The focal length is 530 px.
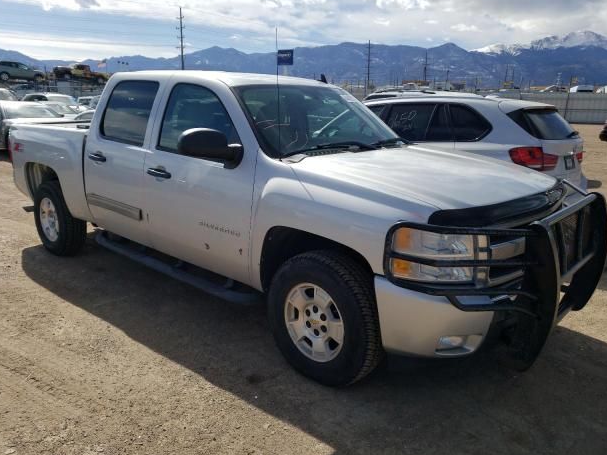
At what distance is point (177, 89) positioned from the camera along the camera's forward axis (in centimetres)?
422

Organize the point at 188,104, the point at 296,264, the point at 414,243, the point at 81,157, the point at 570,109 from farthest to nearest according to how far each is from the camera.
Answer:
the point at 570,109 > the point at 81,157 > the point at 188,104 > the point at 296,264 > the point at 414,243

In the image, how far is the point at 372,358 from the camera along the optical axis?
9.85ft

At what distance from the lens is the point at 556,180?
360 centimetres

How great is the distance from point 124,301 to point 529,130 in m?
4.62

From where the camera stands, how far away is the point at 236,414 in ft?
9.93

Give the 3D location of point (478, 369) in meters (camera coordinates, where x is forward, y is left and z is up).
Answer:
(3.52, -1.17, -0.95)

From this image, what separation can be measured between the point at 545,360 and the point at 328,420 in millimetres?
1696

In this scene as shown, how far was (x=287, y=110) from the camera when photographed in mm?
3893

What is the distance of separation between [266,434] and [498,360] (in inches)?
60.9

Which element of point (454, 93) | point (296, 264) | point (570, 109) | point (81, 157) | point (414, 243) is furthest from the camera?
point (570, 109)

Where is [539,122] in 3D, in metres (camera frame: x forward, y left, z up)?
(6.01, -2.71, 1.20)

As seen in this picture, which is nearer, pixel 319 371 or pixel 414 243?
pixel 414 243

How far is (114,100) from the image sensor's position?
485cm

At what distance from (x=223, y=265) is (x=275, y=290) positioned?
617 mm

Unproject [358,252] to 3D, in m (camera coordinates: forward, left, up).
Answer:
(2.90, -0.30, -0.14)

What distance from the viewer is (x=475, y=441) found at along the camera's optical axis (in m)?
2.81

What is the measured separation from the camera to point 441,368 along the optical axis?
11.5 feet

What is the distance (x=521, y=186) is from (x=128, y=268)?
3904mm

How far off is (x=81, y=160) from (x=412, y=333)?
365cm

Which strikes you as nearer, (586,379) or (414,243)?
(414,243)

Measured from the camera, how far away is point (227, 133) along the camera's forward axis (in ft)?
12.3

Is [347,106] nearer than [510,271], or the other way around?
[510,271]
